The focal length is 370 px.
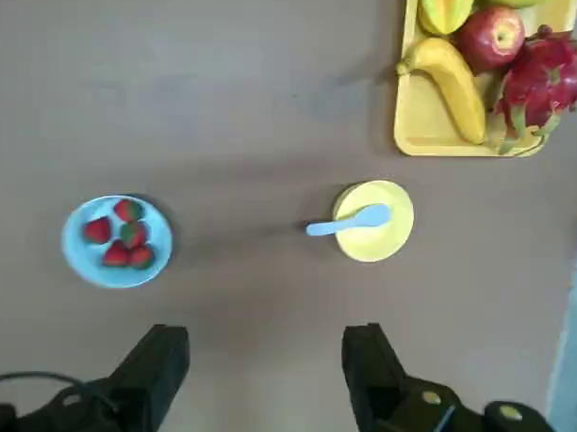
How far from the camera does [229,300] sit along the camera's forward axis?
1.791 feet

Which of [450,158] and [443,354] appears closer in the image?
[450,158]

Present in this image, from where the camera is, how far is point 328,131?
1.677 feet

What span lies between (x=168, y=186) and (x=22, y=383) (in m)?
0.346

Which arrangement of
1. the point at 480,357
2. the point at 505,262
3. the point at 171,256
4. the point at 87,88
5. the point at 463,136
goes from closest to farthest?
the point at 87,88 → the point at 171,256 → the point at 463,136 → the point at 505,262 → the point at 480,357

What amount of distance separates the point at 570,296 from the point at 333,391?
19.87 inches

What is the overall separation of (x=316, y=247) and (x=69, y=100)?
1.230 ft

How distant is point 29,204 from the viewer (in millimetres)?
451

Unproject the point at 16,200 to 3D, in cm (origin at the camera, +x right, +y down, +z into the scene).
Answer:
(-33.4, -2.0, 44.6)

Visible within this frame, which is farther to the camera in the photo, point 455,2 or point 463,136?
point 463,136

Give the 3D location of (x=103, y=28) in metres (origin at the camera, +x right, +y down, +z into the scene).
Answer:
(-0.214, -0.217, 0.420)

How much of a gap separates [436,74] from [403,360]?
48.1cm

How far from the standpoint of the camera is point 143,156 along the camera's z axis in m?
0.466

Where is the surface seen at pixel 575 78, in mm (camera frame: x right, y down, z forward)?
(364, -175, 457)

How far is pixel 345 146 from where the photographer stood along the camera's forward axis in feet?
1.714

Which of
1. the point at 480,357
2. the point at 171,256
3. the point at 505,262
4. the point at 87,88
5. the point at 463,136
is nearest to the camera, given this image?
the point at 87,88

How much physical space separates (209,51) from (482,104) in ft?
1.250

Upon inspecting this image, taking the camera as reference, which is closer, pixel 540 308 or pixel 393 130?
pixel 393 130

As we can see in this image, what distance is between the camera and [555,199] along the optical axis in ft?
2.081

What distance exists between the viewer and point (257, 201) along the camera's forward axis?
51.5 cm

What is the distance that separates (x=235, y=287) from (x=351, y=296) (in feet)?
0.619

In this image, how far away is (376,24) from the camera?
48.7 cm

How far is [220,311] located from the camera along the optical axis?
547mm
